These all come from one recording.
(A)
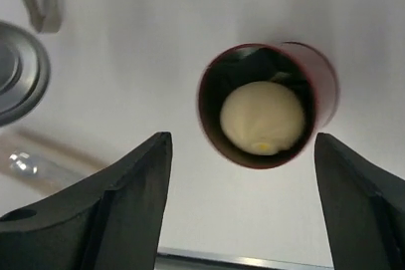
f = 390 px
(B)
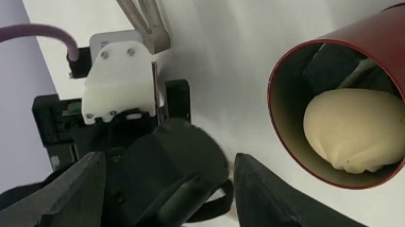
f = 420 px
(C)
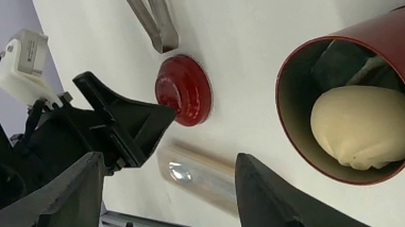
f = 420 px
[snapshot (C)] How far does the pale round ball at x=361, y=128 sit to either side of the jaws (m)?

0.101 meters right or so.

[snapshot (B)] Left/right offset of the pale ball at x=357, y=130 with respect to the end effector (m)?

For the pale ball at x=357, y=130: 0.096 meters right.

